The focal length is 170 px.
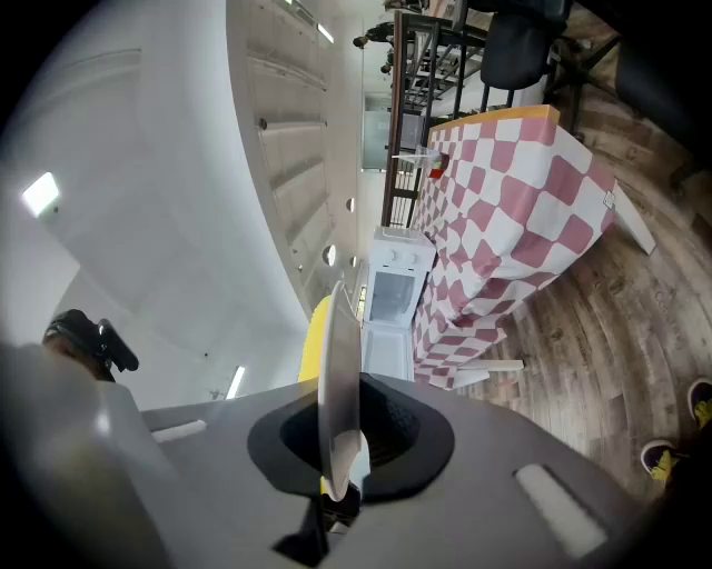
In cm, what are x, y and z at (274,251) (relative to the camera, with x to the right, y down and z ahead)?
(-97.0, -43.5, 184.6)

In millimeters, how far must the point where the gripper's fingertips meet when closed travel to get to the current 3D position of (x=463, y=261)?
419

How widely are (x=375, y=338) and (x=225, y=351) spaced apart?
332.0 centimetres

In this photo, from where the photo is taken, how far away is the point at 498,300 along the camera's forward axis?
350mm

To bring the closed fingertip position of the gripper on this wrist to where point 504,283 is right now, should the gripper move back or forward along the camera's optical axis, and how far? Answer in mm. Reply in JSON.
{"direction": "forward", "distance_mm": 205}

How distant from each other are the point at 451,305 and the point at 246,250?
224.3cm

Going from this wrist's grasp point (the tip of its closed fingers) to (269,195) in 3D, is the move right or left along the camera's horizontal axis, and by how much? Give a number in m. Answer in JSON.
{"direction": "left", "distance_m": 0.875}

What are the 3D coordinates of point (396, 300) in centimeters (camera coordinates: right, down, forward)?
(24.8, 7.5, 101.5)

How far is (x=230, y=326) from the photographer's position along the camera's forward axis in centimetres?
282.5

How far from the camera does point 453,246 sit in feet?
1.498

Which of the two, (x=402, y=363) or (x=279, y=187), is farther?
(x=279, y=187)

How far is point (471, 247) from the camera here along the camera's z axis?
0.354m

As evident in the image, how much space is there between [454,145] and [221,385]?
407.1cm

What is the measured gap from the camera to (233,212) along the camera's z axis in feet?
4.774

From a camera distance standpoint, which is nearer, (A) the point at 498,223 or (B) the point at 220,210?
(A) the point at 498,223

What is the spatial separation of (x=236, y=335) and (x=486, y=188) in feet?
12.791

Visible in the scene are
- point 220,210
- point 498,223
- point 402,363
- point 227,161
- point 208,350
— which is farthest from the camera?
point 208,350

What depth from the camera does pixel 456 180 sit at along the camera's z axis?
43.6 cm

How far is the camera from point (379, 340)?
2.521 feet

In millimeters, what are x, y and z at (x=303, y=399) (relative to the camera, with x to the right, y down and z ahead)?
(-25, 52, 69)

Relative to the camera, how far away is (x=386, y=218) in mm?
1329

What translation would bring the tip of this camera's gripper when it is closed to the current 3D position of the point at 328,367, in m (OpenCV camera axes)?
(-0.007, -0.012, -0.024)

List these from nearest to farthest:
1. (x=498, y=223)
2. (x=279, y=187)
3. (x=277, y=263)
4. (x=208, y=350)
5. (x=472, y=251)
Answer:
(x=498, y=223), (x=472, y=251), (x=277, y=263), (x=208, y=350), (x=279, y=187)

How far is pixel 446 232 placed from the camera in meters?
0.518

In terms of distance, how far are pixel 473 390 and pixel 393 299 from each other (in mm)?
1125

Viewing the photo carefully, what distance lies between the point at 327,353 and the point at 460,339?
1.833 feet
